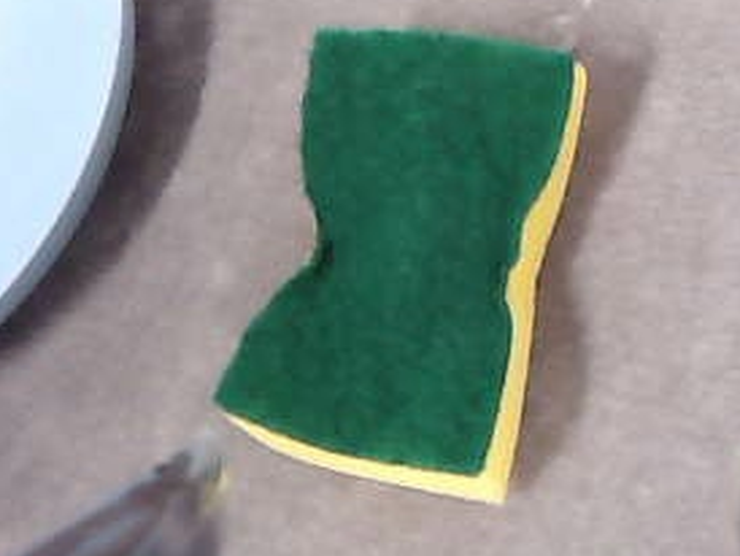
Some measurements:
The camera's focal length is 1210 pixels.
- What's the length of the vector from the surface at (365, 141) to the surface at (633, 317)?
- I'd say 7.6 centimeters.
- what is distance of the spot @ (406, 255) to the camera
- The spot @ (406, 255) sits about 27.7 centimeters away.
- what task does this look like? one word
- Cleaning
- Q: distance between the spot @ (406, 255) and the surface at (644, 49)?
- Straight line: 8.5 centimeters.
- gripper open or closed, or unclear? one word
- Unclear
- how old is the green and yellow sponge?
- Can't tell its age from a photo.
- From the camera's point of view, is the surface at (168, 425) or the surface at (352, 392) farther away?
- I'd go with the surface at (168, 425).
